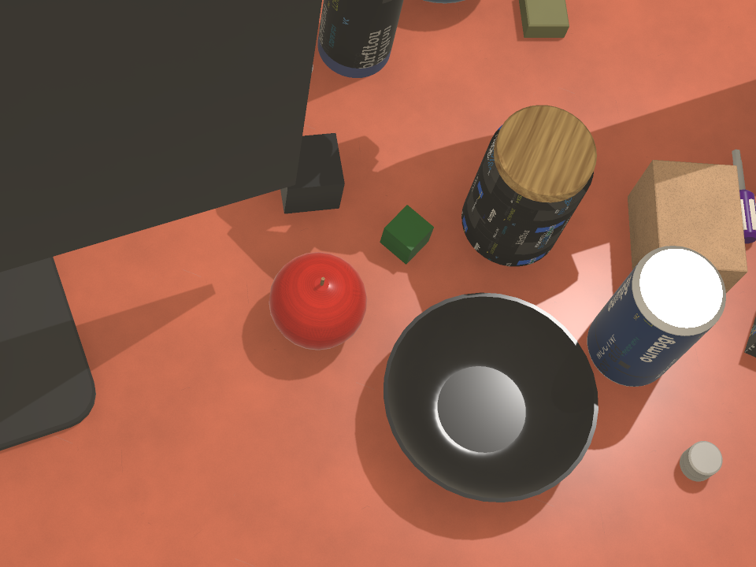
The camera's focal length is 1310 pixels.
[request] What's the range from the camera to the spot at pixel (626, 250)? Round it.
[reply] About 103 cm.
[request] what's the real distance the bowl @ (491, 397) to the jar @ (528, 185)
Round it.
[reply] About 17 cm.
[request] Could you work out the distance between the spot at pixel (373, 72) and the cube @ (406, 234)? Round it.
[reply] Around 16 cm.
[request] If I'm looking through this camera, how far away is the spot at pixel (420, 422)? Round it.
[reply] The depth is 95 cm.
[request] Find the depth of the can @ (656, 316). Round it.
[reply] Depth: 88 cm.
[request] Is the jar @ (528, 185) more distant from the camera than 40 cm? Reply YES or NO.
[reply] YES
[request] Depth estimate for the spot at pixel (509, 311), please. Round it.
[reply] Depth: 97 cm.
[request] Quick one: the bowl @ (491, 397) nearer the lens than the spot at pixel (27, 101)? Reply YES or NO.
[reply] NO
